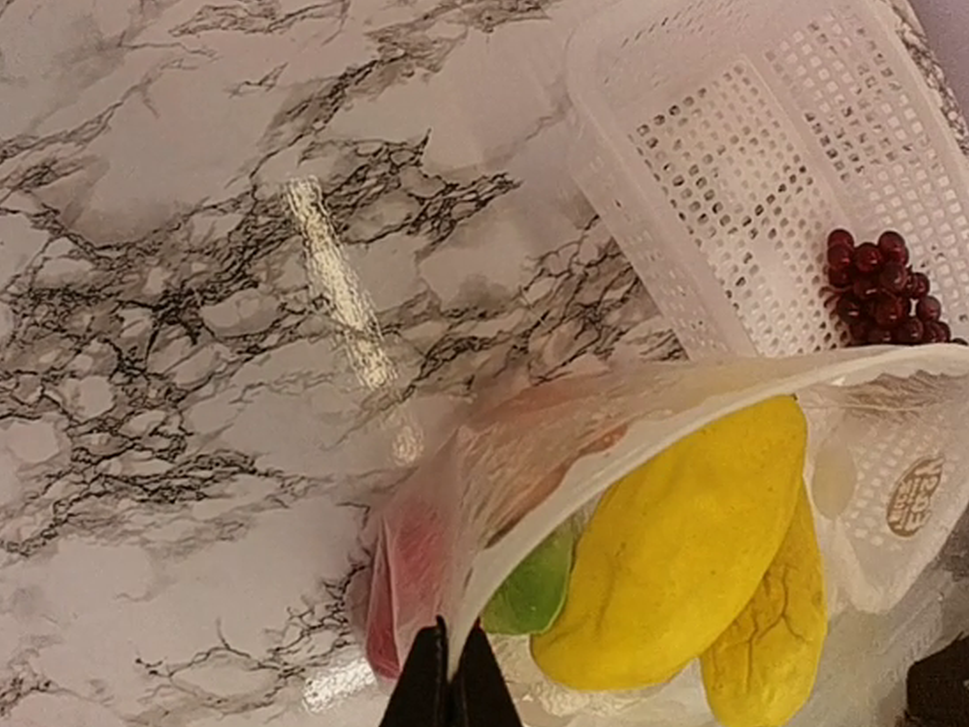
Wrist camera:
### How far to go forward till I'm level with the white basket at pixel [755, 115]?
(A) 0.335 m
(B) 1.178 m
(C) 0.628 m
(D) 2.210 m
A

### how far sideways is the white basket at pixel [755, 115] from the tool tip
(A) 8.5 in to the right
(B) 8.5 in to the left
A

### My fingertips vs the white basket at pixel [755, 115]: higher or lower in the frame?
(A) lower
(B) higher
A

